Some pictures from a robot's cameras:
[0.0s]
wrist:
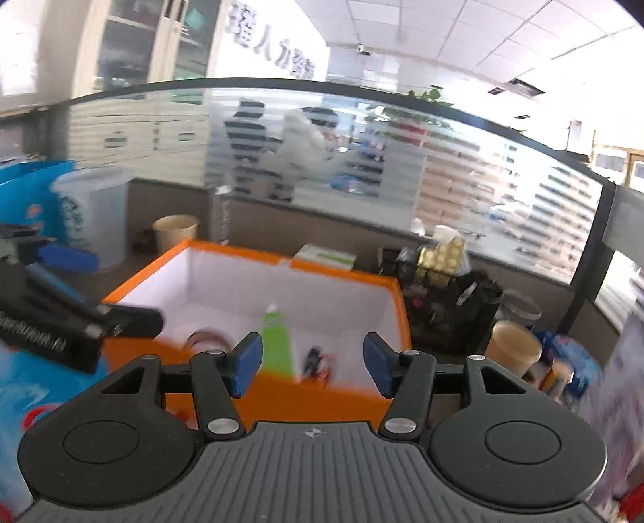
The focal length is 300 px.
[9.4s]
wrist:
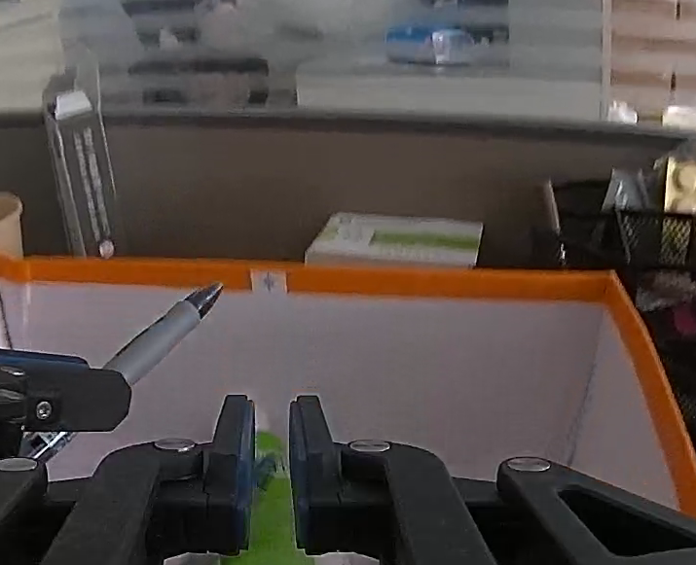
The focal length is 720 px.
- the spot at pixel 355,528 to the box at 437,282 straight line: 20.0 centimeters
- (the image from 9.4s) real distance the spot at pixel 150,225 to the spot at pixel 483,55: 24.5 centimeters
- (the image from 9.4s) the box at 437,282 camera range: 28.9 centimeters
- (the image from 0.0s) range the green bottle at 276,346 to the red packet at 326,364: 6.7 centimeters
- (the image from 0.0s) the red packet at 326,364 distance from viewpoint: 34.6 centimeters
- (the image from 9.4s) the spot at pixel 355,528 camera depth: 9.5 centimeters
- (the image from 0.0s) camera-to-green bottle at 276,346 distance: 32.7 centimeters
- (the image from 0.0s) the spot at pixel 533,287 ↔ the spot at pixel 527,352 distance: 19.9 centimeters
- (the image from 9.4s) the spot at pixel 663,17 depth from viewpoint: 35.0 centimeters
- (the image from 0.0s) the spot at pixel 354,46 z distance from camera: 380.5 centimeters
